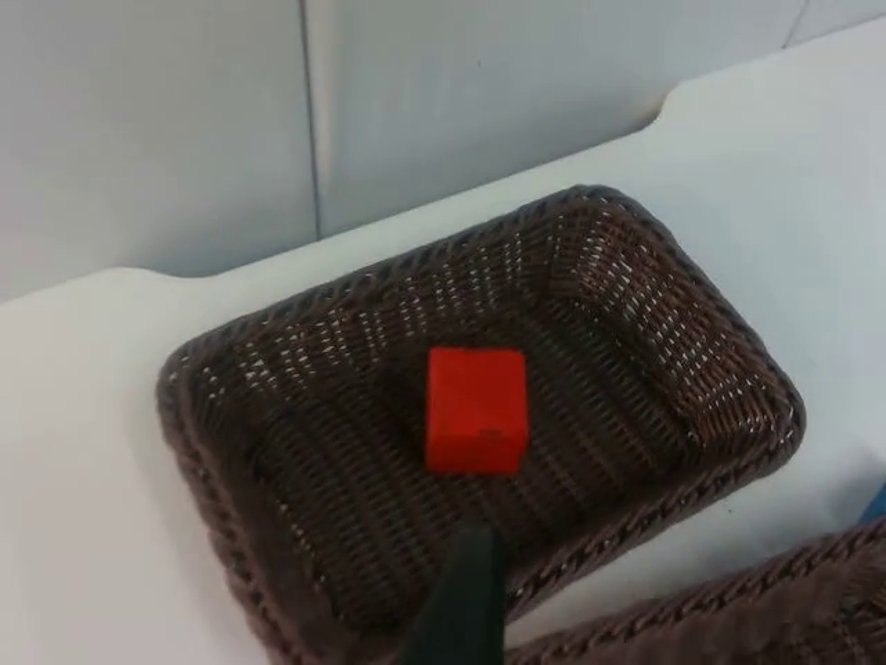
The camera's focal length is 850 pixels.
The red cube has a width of 0.05 m.
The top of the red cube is 0.07 m above the table.
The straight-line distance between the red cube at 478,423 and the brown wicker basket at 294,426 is 0.11 m.
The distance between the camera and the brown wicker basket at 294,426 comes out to 0.46 m.
